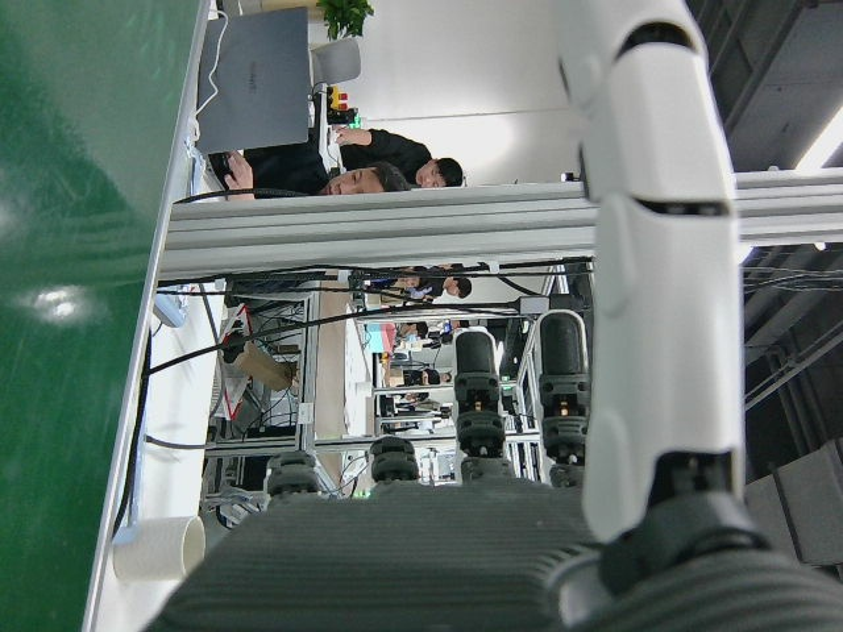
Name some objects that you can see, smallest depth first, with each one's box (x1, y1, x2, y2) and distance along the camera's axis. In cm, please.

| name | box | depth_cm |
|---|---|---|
| aluminum profile beam | [159, 169, 843, 280] | 49.2 |
| white paper roll | [113, 516, 205, 581] | 79.0 |
| gray laptop | [196, 8, 311, 154] | 117.1 |

